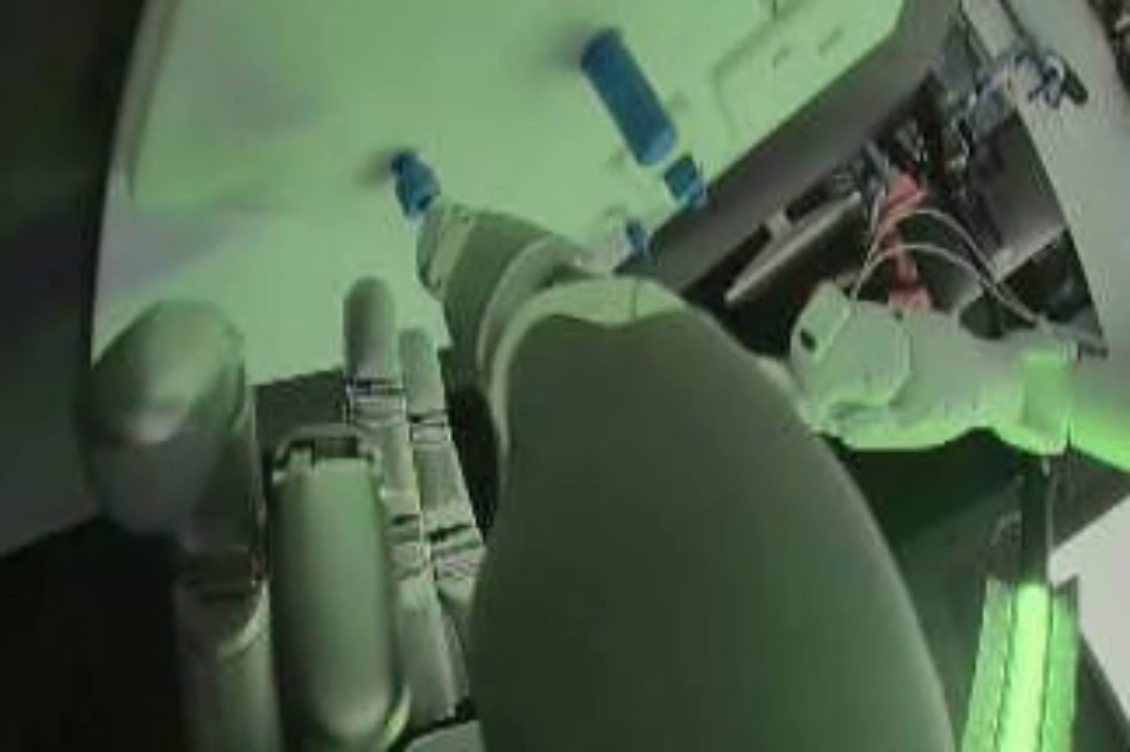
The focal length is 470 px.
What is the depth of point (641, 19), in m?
0.150
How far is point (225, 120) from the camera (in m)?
0.089
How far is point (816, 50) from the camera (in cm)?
23.3
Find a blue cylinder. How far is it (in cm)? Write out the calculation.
Position in the image: (606, 64)
Edges: (594, 40), (666, 160)
Span in pixels = sqrt((666 - 594)**2 + (160 - 40)**2) = 140 px
Real span ~ 4.3 cm
Depth = focal length * real span / span in pixels = 470 * 4.3 / 140 = 14.4 cm
